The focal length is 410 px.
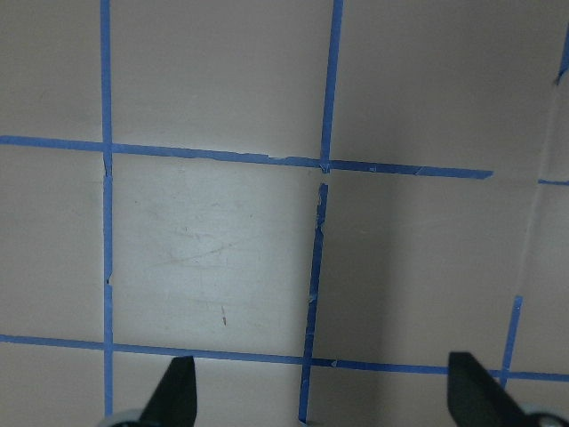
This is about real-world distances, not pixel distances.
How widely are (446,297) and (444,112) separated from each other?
21.2 cm

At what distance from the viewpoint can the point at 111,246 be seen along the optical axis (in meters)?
0.476

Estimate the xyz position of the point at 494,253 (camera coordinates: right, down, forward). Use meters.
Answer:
(0.239, 0.044, 0.474)

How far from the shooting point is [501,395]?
0.375 feet

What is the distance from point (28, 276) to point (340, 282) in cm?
36.6

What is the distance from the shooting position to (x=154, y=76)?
439mm

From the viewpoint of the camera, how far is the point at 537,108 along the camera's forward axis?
0.443 meters

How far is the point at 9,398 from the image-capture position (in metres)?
0.516

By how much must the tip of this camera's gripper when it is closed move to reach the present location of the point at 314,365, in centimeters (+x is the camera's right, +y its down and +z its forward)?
(2.1, 12.6, 34.4)

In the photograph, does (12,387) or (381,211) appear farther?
(12,387)

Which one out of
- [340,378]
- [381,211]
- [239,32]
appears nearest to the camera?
[239,32]

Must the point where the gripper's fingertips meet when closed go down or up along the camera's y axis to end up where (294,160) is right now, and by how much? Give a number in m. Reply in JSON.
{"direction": "up", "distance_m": 0.118}

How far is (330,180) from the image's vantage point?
0.459 metres

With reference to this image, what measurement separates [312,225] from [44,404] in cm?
40.7

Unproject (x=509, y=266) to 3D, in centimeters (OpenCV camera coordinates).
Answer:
(25.8, 5.9, 47.7)

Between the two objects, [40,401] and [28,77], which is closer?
[28,77]

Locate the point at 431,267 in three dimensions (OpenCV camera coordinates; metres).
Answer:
(0.168, 0.060, 0.478)

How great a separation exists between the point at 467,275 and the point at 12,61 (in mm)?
555

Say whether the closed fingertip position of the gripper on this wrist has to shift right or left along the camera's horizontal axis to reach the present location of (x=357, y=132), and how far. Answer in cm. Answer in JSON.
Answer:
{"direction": "right", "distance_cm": 6.5}

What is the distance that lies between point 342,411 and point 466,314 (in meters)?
0.194

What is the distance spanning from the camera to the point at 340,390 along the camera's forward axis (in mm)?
510

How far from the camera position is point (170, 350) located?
0.502m

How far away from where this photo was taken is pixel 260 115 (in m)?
0.446

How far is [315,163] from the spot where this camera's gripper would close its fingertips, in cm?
31.8

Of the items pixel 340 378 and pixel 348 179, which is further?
pixel 340 378

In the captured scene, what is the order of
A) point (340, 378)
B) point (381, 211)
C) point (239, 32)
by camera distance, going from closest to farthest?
point (239, 32) < point (381, 211) < point (340, 378)

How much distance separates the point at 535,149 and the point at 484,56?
4.57 inches
